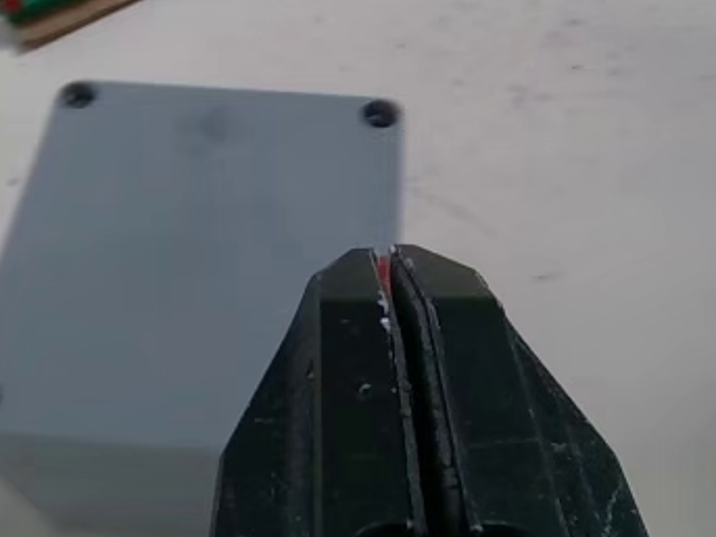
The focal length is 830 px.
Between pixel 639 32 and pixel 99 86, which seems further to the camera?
pixel 639 32

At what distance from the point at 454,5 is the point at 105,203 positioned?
153mm

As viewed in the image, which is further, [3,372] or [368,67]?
[368,67]

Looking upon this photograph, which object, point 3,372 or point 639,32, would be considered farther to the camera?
point 639,32

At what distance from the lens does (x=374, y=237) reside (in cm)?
14.7

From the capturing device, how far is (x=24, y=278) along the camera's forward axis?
0.457 ft

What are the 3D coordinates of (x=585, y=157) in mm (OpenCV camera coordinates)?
(63, -31, 228)

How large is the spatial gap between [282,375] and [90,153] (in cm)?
9.7

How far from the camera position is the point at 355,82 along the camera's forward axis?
239mm

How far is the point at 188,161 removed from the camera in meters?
0.153

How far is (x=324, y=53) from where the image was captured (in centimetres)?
24.5

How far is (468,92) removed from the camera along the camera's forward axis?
0.784 feet

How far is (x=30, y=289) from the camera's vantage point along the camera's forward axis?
0.138 meters

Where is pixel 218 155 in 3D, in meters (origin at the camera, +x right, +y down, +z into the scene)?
(-0.027, -0.021, 0.154)

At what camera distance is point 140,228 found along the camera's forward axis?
145 mm

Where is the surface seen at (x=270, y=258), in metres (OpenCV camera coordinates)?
(-0.015, -0.002, 0.143)

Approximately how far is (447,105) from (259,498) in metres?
0.187

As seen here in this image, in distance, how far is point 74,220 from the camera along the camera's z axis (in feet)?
0.479

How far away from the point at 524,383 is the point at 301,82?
0.182 meters

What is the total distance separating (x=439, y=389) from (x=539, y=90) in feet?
0.618

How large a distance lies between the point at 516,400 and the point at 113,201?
0.101m

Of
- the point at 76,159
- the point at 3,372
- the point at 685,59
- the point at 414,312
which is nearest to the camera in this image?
the point at 414,312

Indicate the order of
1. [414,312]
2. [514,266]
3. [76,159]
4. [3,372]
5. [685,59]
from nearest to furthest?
[414,312]
[3,372]
[76,159]
[514,266]
[685,59]
